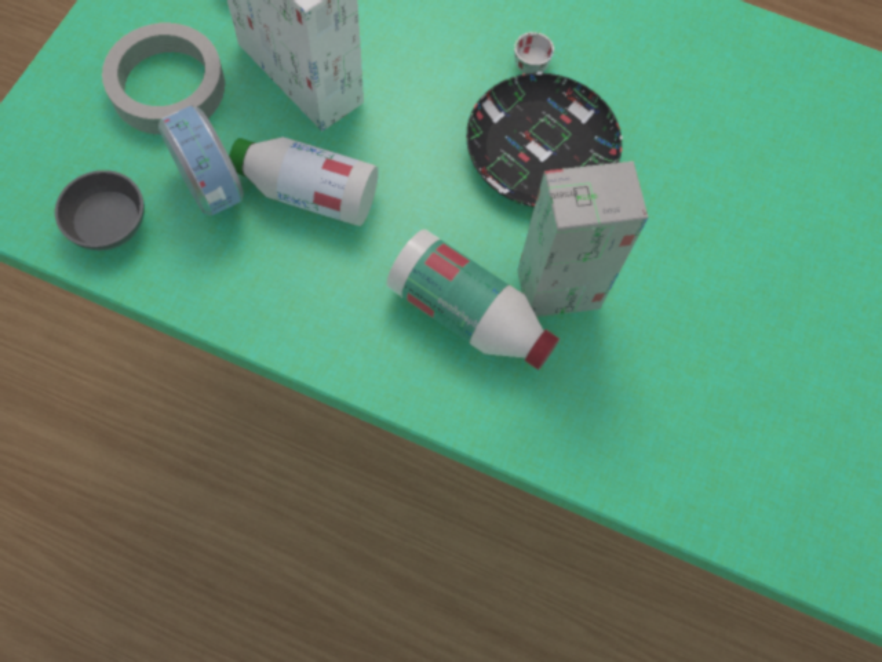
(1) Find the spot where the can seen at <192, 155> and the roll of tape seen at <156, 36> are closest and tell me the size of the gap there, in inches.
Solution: roughly 1 inch
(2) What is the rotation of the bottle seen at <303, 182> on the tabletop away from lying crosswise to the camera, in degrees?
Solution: roughly 18°
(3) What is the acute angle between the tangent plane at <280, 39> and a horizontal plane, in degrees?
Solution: roughly 90°
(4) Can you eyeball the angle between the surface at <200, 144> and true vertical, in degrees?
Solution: roughly 73°
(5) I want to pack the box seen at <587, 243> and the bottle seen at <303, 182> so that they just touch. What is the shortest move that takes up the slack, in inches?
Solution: roughly 5 inches
